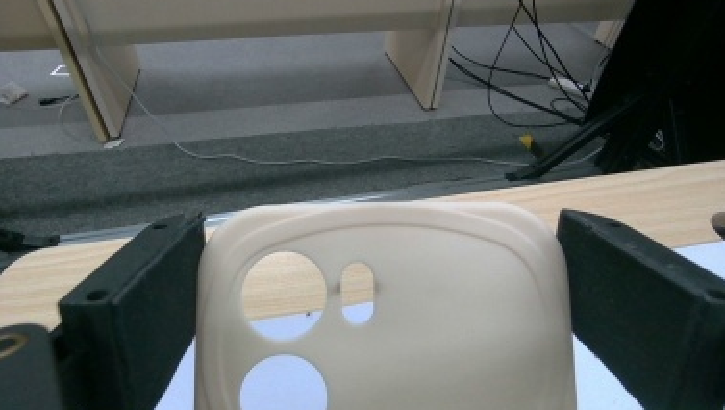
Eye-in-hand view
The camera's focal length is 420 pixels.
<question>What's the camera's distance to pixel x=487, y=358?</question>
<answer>89 millimeters.</answer>
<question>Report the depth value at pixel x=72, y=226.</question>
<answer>1148 millimeters.</answer>
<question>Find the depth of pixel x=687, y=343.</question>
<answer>67 millimeters.</answer>
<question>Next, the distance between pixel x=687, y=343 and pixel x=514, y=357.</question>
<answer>31 millimeters.</answer>
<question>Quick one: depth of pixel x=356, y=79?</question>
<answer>1863 millimeters.</answer>
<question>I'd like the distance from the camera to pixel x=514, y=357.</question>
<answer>89 millimeters.</answer>
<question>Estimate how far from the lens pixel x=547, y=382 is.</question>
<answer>89 millimeters.</answer>
